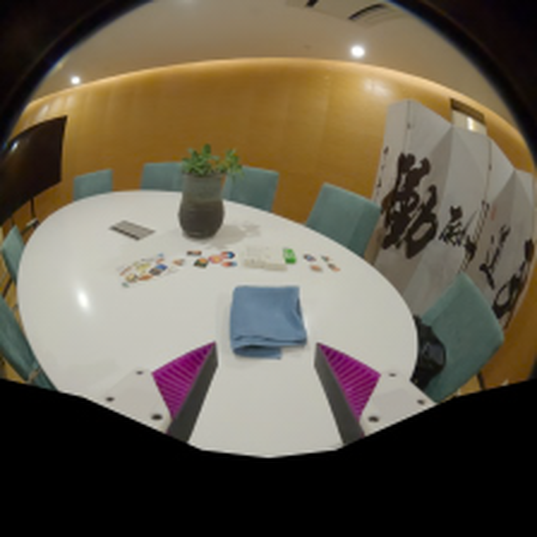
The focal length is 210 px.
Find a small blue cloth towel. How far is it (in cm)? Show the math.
Location: (267, 317)
Opposite edges: (231, 322), (303, 322)
Apparent size = 303 - 231 = 72 px
Physical size: about 17.5 cm
Depth = focal length * physical size / apparent size = 210 * 17.5 / 72 = 51.0 cm
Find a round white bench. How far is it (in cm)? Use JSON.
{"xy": [97, 300], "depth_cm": 46.1}
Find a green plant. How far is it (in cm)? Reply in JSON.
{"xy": [204, 197], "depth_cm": 77.5}
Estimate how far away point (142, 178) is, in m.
1.686
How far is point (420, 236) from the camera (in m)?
1.308
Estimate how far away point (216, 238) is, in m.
0.903
